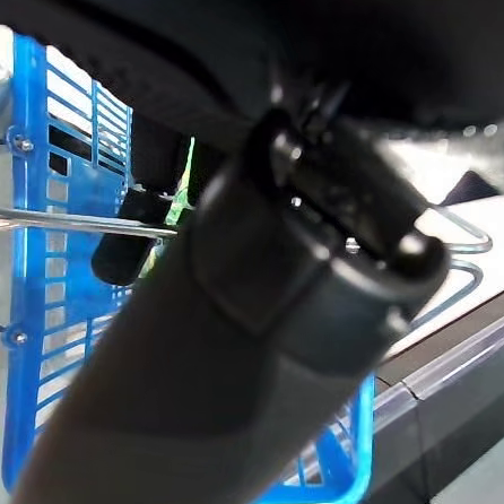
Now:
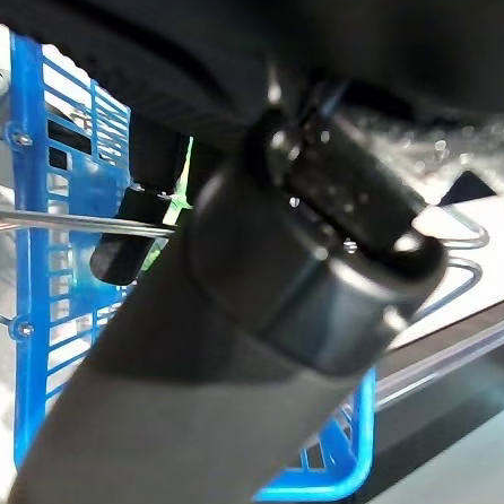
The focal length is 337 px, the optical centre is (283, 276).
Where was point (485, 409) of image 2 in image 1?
out of view
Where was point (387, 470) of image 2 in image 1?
[456, 455]
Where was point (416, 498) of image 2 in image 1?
[490, 482]
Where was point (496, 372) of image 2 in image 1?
out of view
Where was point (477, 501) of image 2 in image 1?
out of view
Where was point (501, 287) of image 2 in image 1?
out of view
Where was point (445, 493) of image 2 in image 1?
out of view
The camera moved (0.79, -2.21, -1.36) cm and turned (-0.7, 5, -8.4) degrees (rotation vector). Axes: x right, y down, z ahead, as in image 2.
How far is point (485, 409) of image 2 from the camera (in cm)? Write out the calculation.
In image 1: out of view, so can't triangulate
Estimated depth ~ 98.0 cm
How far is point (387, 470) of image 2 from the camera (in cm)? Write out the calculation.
In image 1: (456, 455)
Lens distortion: small
Without the rotation = (456, 455) rotated by (0.7, -5, 8.4) degrees = (393, 464)
Parallax in x = 393 - 387 = 6 px, too small to triangulate
Estimated depth ~ 81.8 cm
